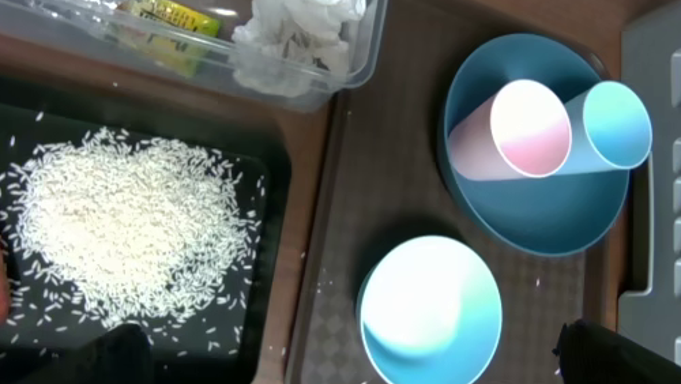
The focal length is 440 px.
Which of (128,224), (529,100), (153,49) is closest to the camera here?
(153,49)

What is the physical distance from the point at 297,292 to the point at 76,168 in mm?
184

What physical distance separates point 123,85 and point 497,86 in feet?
1.092

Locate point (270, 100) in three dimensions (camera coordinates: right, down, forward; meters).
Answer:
(-0.056, -0.074, 0.356)

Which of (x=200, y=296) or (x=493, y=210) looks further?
(x=493, y=210)

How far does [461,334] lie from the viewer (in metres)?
0.364

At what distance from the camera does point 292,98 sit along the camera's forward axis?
0.349m

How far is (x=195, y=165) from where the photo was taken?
0.342m

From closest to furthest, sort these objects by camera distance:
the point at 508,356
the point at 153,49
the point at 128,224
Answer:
the point at 153,49 → the point at 128,224 → the point at 508,356

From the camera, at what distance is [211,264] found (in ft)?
1.097

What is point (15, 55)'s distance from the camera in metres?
0.319

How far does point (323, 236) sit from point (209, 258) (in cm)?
9.0

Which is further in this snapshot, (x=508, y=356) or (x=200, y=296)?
(x=508, y=356)

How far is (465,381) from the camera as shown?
332mm

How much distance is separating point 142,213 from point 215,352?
11.5cm

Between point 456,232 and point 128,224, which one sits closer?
point 128,224

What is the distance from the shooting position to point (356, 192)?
377 millimetres

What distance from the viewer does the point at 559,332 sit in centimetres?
41.6

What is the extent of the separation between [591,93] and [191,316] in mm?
364

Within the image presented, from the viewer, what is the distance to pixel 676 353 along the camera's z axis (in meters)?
0.386

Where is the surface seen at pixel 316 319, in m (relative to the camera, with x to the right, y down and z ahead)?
(-0.019, 0.101, 0.351)

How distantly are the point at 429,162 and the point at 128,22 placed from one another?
0.857 feet

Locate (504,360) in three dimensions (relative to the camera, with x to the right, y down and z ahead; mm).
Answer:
(148, 152, 395)
